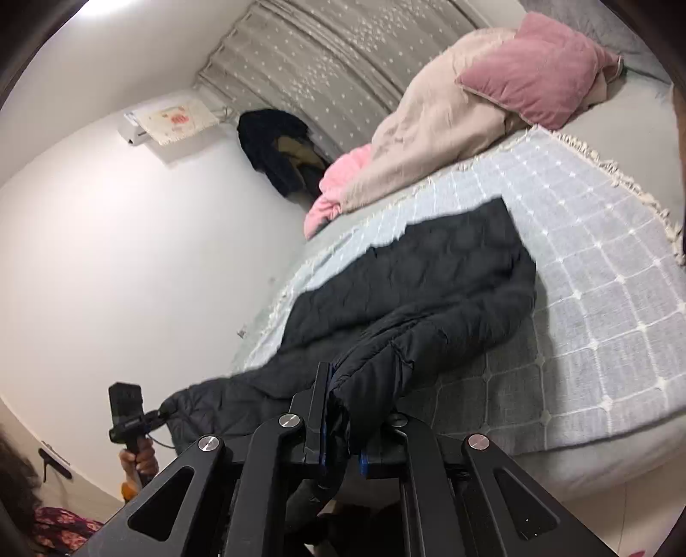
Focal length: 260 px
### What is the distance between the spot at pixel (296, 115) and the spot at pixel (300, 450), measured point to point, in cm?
275.3 cm.

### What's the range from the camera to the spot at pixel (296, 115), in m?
2.075 m.

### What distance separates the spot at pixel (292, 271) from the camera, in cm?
111.5 cm.

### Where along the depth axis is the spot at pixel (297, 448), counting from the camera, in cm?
6.7 cm.

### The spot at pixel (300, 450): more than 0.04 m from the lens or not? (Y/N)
Y.

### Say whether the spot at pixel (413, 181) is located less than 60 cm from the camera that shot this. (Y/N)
N.

